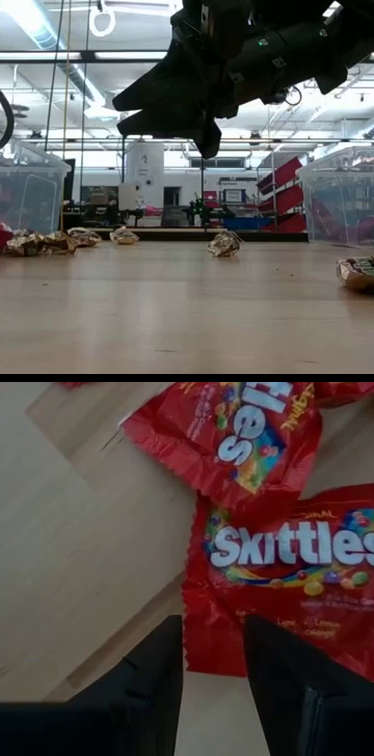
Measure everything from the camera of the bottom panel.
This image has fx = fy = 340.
1. What move in the plane normal to the approach direction makes the tool tip face the red packet at pixel (x=312, y=579) head-on? Answer in a sentence.
That's 3.2 cm to the right and 1.7 cm up.
